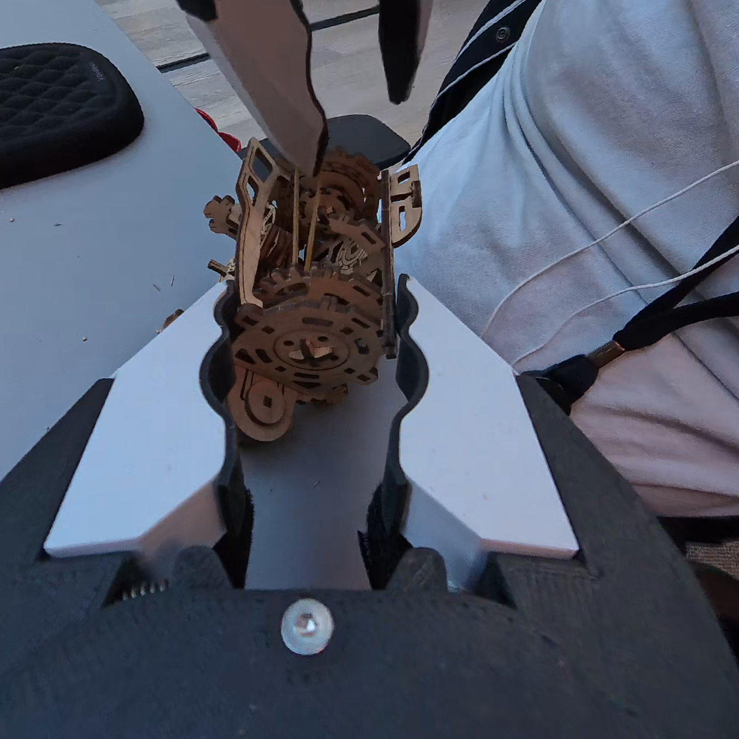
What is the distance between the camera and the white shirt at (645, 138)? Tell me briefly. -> The white shirt at (645, 138) appears at a camera distance of 205 millimeters.
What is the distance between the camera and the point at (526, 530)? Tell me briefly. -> The point at (526, 530) appears at a camera distance of 70 millimeters.
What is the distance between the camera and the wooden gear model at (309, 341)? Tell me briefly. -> The wooden gear model at (309, 341) appears at a camera distance of 132 millimeters.
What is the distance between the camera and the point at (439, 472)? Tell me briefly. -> The point at (439, 472) appears at a camera distance of 76 millimeters.
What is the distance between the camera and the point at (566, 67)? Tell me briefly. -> The point at (566, 67) appears at a camera distance of 220 millimeters.
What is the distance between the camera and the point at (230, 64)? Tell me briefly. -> The point at (230, 64) appears at a camera distance of 97 millimeters.
